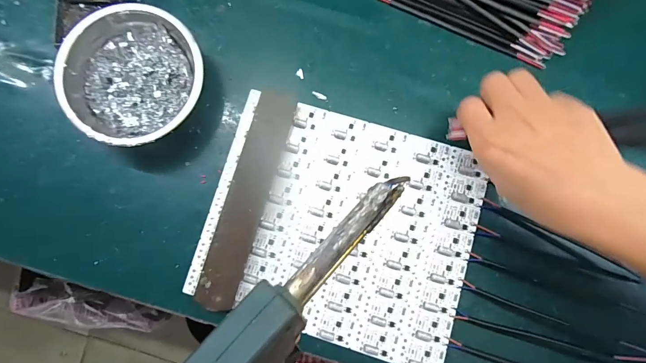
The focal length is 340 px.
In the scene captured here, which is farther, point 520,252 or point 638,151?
point 638,151

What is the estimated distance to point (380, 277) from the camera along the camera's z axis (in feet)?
1.005

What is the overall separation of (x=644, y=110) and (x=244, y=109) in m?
0.377

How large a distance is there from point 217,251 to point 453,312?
0.214 metres

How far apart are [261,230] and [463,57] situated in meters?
0.258

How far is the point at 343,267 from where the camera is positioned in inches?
12.04

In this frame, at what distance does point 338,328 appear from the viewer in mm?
298

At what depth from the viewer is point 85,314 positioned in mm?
752

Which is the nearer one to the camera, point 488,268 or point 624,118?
point 488,268

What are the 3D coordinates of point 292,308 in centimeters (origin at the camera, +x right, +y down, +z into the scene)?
(-1.5, 6.0, 15.7)

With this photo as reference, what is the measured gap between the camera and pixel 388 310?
30.1cm

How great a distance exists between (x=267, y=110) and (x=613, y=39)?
346 millimetres

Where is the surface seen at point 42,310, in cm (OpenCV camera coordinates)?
(-68.4, 31.3, 76.1)

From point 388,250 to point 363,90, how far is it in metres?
0.156

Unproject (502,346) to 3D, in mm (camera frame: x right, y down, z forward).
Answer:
(154, 143, 299)

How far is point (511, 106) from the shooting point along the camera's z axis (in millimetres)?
255

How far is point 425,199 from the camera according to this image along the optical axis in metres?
0.319

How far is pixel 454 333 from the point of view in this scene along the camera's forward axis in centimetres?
29.9

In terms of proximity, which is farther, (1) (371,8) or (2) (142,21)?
(1) (371,8)

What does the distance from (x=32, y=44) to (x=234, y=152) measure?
0.816ft

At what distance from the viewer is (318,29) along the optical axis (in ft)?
1.124
